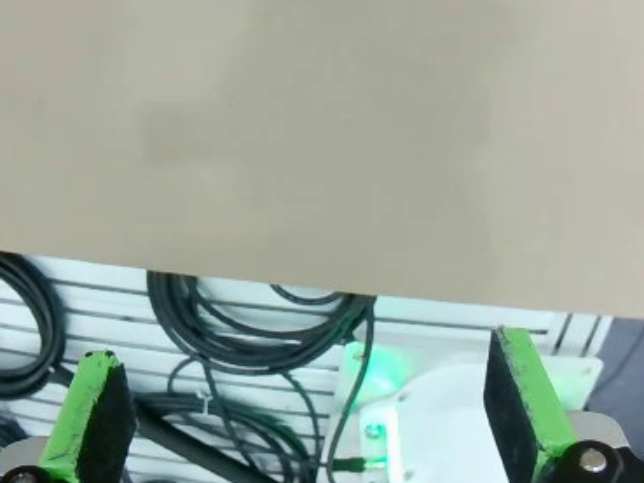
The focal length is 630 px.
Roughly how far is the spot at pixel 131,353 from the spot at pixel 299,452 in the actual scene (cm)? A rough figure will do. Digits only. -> 19
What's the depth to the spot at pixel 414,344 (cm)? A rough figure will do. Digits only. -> 53
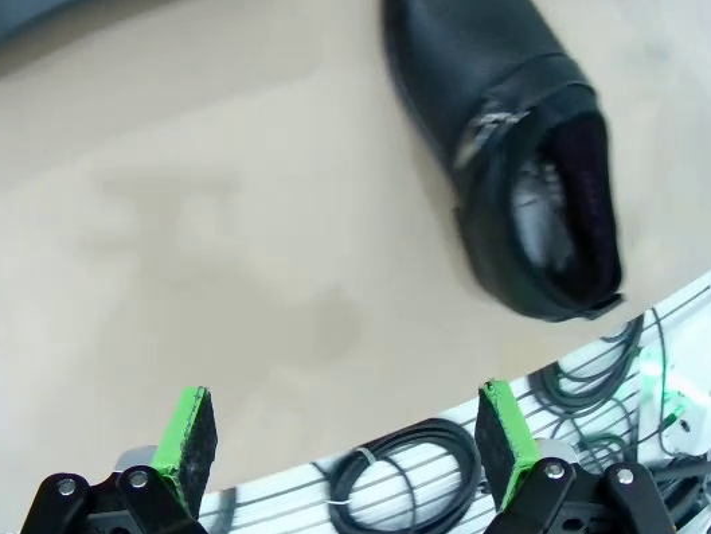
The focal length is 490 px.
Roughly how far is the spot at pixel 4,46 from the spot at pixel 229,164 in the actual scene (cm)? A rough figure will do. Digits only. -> 17
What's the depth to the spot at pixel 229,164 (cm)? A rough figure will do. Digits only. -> 27
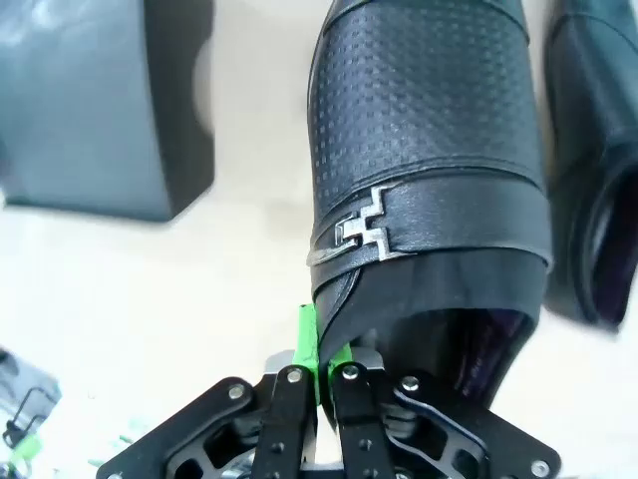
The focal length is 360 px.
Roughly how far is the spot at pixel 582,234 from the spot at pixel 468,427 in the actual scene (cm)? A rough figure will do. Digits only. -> 16
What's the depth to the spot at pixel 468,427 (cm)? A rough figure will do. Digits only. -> 8
